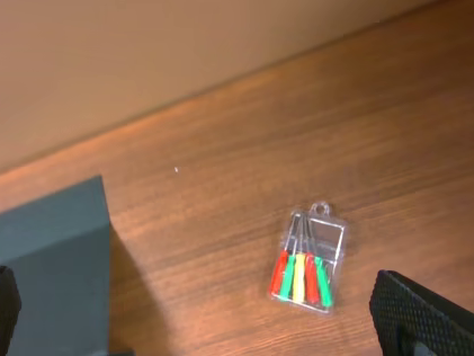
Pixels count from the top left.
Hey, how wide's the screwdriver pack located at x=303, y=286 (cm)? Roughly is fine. ~7 centimetres.
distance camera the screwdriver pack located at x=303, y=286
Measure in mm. ~416 millimetres.
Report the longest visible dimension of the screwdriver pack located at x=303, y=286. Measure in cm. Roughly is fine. ~13 centimetres.
